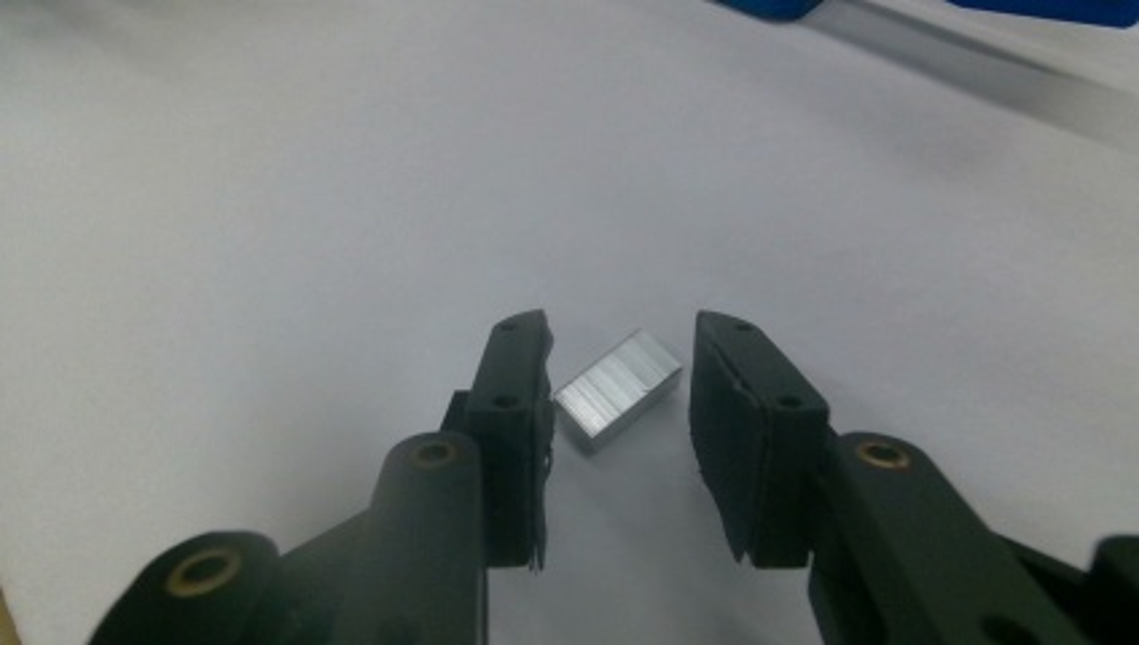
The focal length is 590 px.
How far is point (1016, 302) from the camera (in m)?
0.13
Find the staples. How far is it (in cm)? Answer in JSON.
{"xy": [616, 391], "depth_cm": 11.6}
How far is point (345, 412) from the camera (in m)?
0.13
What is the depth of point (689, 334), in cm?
13.1
